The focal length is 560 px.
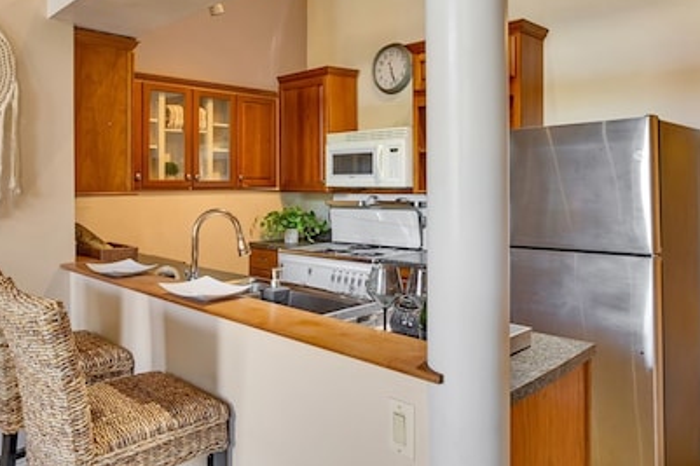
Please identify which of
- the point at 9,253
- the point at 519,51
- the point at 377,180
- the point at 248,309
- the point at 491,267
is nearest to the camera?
the point at 491,267

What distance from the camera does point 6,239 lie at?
240cm

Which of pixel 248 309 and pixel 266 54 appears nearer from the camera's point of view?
pixel 248 309

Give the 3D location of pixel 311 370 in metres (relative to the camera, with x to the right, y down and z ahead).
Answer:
(-0.10, 0.35, 1.49)

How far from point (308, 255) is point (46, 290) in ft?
6.17

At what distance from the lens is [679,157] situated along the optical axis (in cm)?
263

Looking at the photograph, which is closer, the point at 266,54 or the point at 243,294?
the point at 243,294

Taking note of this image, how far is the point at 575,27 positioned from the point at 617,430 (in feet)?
7.42

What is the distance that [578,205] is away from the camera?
8.42ft

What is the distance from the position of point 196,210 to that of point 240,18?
1.66 meters

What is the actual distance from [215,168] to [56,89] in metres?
1.93

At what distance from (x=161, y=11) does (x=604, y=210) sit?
2215 mm

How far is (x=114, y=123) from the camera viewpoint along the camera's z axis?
129 inches

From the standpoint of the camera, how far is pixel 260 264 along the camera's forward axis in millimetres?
4532

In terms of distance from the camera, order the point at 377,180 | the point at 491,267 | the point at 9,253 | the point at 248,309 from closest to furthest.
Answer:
the point at 491,267 < the point at 248,309 < the point at 9,253 < the point at 377,180

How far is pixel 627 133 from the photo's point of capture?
238cm

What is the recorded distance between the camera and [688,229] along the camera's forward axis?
277 cm

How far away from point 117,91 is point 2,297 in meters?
2.17

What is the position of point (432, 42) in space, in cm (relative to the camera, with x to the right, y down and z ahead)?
(17, -40, 115)

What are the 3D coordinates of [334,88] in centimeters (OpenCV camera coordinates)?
(-14, -122, 459)

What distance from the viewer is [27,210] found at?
245 centimetres

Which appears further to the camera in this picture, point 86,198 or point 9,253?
point 86,198

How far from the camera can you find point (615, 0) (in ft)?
10.5
